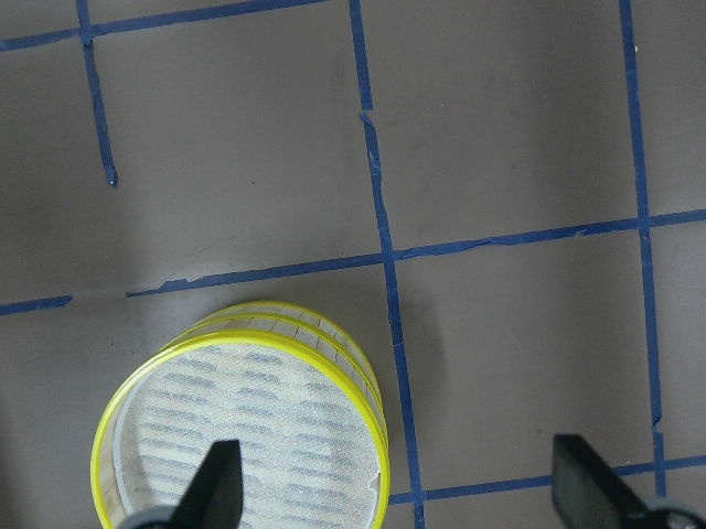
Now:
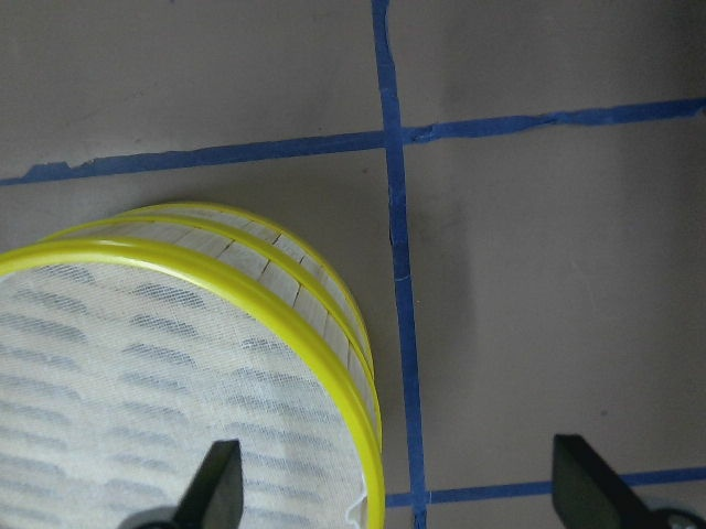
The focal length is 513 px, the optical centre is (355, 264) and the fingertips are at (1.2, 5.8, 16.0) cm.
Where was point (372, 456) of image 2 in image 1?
[383, 450]
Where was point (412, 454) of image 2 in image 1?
[411, 464]
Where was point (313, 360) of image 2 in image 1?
[348, 392]
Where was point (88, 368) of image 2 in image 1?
[216, 403]
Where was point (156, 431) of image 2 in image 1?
[254, 440]
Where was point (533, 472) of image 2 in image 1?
[494, 475]
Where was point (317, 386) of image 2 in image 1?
[349, 409]
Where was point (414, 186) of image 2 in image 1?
[402, 286]
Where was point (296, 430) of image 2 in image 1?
[337, 437]
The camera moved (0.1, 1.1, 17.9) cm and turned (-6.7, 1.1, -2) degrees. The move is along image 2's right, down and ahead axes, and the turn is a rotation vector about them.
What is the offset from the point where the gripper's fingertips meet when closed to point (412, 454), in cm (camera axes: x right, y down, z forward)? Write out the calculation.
Match in image 1: (411, 464)
Lens distortion: small
With the camera's turn undone = (411, 464) rotated by (6.7, -1.1, 2) degrees = (393, 399)
Parallax in y = 399 − 454 = -55 px
Pixels from centre = 399 − 264 = 135 px
Depth = (focal length × move down − pixels from centre × move ahead) / parallax = (513 × 1.1 − 135 × 17.9) / (-55) = (564.3 − 2416.5) / (-55) = -1852.2 / (-55) = 33.7 cm
Right of the camera = (x − centre x) × depth / focal length = (412 − 355) × 33.7 / 513 = 3.7 cm
Down from the camera = (y − centre y) × depth / focal length = (454 − 264) × 33.7 / 513 = 12.5 cm
Offset = (right, down, depth) − fingertips = (3.7, 12.5, 33.7) − (1.2, 5.8, 16.0) = (2.5, 6.7, 17.7) cm
Would closing now pinch that exact spot? no
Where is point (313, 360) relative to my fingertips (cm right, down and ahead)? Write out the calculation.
Match in image 1: (348, 392)
Lens distortion: small
With the camera's turn undone = (348, 392) rotated by (6.7, -1.1, 2) degrees = (335, 329)
Parallax in y = 329 − 360 = -31 px
Pixels from centre = 329 − 264 = 65 px
Depth = (focal length × move down − pixels from centre × move ahead) / parallax = (513 × 1.1 − 65 × 17.9) / (-31) = (564.3 − 1163.5) / (-31) = -599.2 / (-31) = 19.3 cm
Right of the camera = (x − centre x) × depth / focal length = (313 − 355) × 19.3 / 513 = -1.6 cm
Down from the camera = (y − centre y) × depth / focal length = (360 − 264) × 19.3 / 513 = 3.6 cm
Offset = (right, down, depth) − fingertips = (-1.6, 3.6, 19.3) − (1.2, 5.8, 16.0) = (-2.8, -2.2, 3.3) cm
Would closing now pinch that exact spot? no
